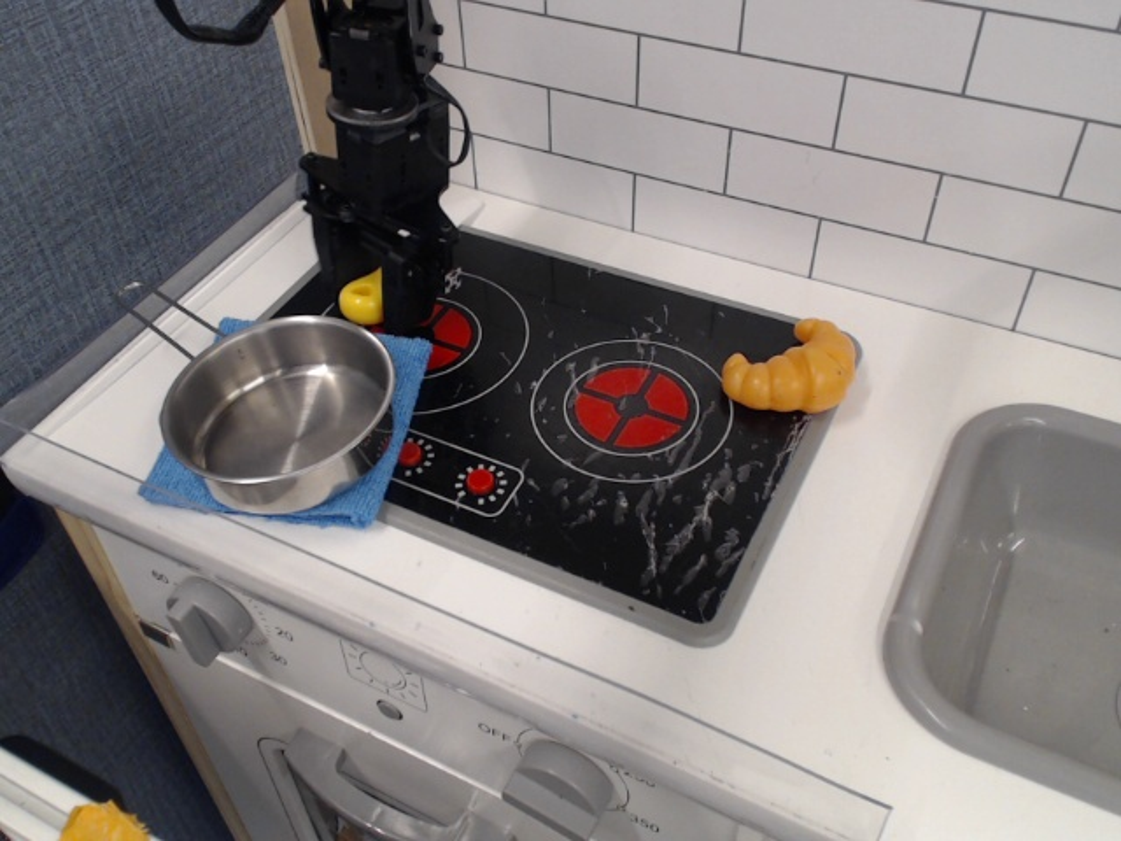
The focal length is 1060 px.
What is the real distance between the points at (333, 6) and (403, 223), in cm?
9.5
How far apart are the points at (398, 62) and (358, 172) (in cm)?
5.5
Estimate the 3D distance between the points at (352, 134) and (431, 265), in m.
0.066
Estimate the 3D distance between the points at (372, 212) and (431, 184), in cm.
3.3
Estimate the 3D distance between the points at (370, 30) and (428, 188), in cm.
8.2
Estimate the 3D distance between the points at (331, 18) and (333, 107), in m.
0.038
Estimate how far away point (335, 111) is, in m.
0.452
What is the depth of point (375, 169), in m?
0.466
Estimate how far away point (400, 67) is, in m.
0.448
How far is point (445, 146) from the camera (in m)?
0.492
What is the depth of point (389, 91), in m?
0.449
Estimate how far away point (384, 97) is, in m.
0.450
